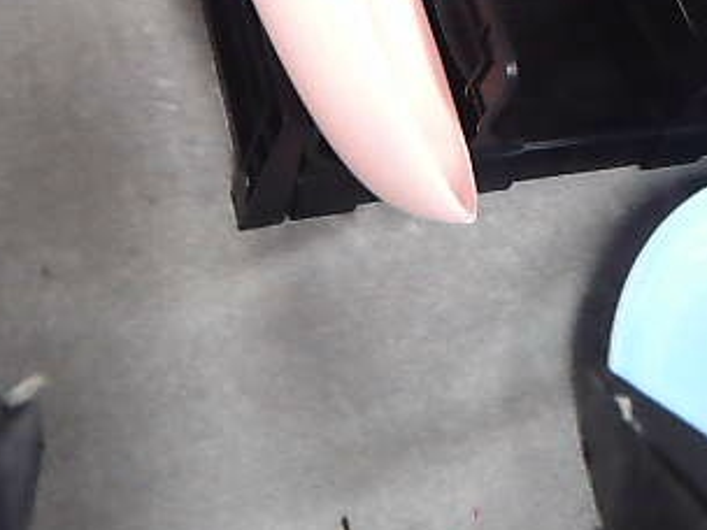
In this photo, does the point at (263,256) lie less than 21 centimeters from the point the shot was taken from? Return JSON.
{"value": false}
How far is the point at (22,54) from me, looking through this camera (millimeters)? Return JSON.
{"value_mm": 367}
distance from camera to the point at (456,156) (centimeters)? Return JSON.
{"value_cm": 31.3}
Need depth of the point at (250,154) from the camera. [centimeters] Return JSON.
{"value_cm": 34.1}
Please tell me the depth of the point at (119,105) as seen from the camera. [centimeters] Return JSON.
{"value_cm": 37.0}
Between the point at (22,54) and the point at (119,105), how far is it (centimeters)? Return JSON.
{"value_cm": 3.9}
